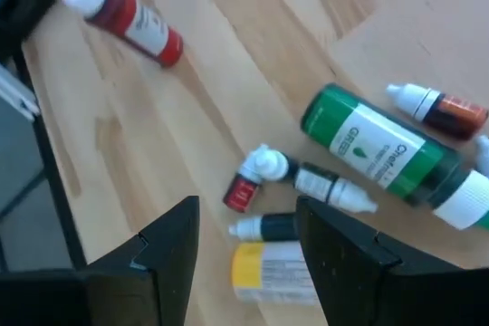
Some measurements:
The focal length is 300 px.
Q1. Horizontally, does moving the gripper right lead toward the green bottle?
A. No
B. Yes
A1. B

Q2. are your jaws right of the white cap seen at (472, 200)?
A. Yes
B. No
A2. B

